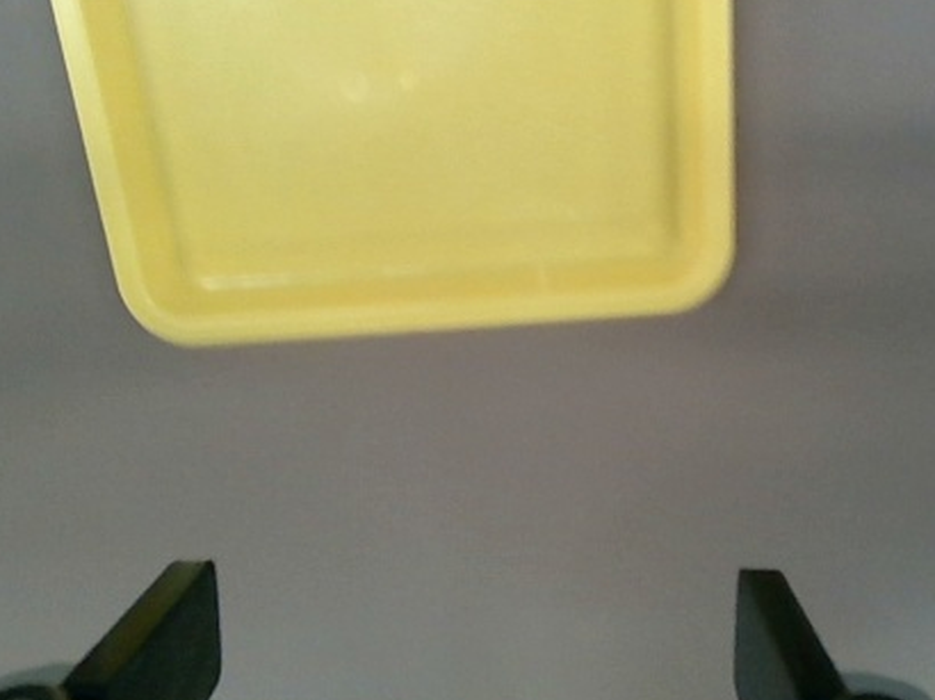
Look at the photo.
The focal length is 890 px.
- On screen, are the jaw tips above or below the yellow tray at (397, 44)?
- below
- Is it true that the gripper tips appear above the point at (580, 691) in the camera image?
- yes
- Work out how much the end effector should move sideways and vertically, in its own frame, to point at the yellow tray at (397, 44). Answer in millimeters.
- left: 63mm / up: 139mm
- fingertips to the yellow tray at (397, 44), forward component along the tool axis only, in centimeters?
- about 32.2cm
